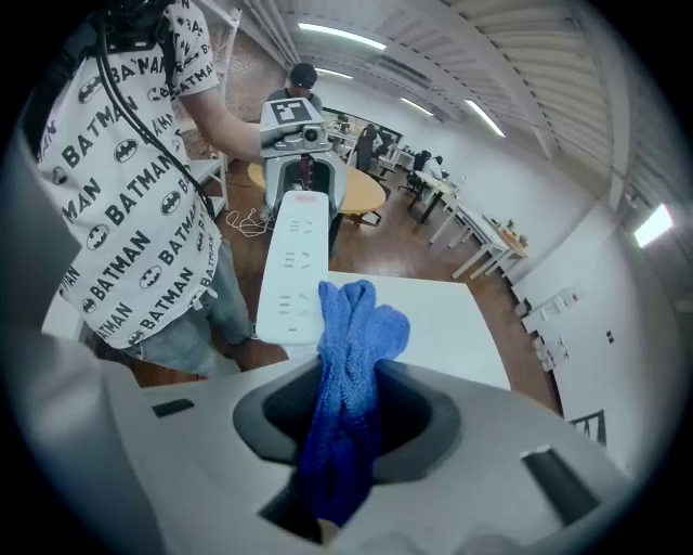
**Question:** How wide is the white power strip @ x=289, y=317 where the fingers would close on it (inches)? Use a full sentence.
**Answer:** Edge to edge, the white power strip @ x=289, y=317 spans 2.1 in.

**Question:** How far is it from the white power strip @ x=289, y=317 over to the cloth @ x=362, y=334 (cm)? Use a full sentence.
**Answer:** The actual distance between the white power strip @ x=289, y=317 and the cloth @ x=362, y=334 is close to 5.4 cm.

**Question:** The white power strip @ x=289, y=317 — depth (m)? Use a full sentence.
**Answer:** The white power strip @ x=289, y=317 appears at a camera distance of 0.113 m.

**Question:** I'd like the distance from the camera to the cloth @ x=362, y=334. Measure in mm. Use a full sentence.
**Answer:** The camera is separated from the cloth @ x=362, y=334 by 100 mm.

